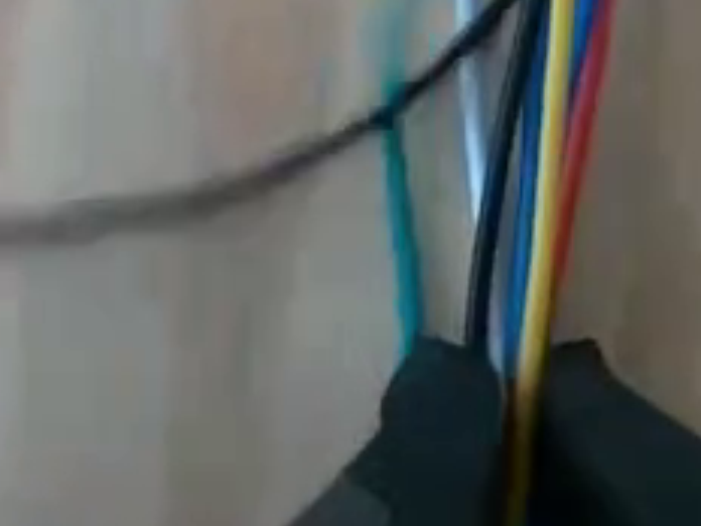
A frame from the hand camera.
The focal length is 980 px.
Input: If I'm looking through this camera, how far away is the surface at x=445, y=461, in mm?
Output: 76 mm from the camera.
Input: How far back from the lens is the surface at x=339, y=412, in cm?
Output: Around 8.9 cm.
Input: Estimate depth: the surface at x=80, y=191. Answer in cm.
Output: 9.4 cm or so.
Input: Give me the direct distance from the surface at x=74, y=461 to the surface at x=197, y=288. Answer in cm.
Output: Close to 1.9 cm.
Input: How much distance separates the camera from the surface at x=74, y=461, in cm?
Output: Around 9.2 cm.
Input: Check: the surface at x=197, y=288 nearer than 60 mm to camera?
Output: No
